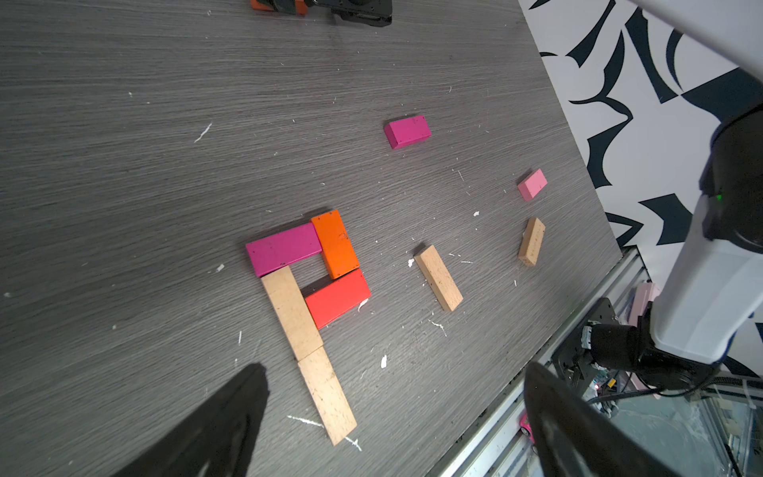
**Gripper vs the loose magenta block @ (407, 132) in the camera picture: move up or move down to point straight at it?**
up

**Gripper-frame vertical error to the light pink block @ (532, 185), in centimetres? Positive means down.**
5.4

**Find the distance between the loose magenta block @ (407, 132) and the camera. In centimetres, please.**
34.2

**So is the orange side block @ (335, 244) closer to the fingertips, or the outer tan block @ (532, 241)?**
orange side block

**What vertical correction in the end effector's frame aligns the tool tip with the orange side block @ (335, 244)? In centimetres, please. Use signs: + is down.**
4.5

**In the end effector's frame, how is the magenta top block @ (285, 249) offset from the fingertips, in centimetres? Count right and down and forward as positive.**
(-9.4, 3.7, 14.5)

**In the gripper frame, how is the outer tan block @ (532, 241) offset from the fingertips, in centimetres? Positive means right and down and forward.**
(22.6, 11.7, 30.4)

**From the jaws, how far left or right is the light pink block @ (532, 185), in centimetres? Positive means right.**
24.3

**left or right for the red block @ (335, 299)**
left

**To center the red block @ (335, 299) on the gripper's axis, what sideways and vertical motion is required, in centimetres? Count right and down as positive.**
(-5.0, 8.2)

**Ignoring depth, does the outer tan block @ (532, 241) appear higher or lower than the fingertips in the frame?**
higher

